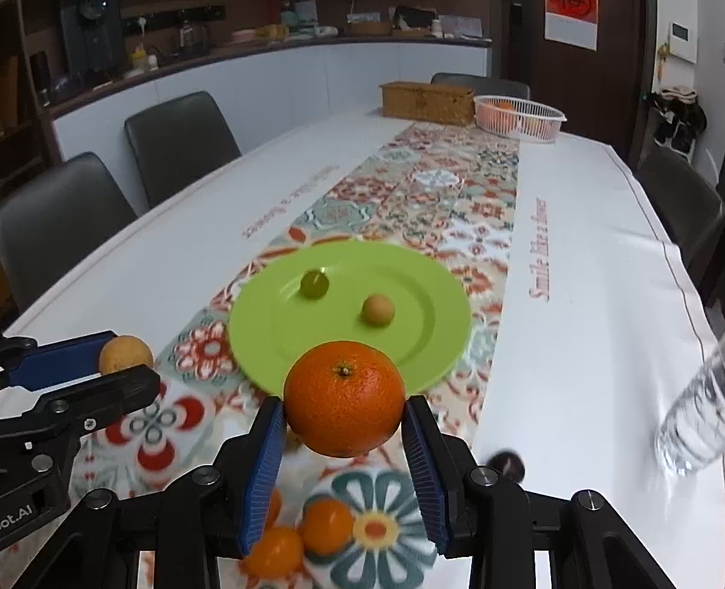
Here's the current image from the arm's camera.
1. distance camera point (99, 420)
About 10 cm.
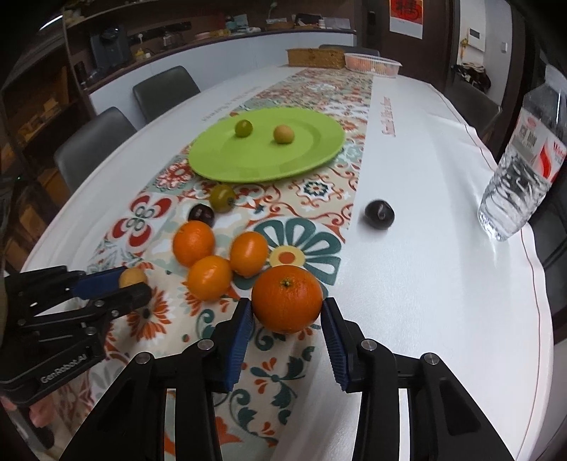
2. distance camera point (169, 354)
About 14 cm.
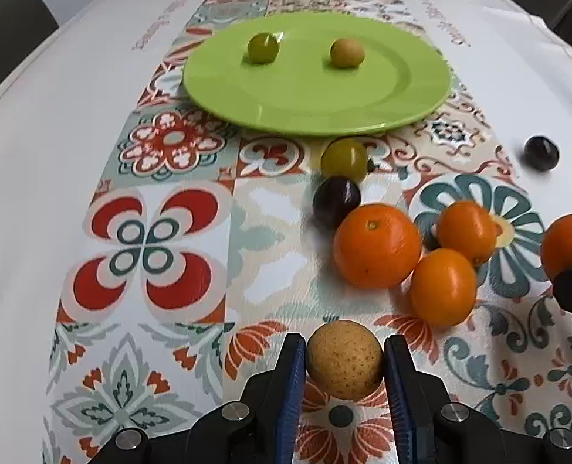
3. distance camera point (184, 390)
About 14 cm.
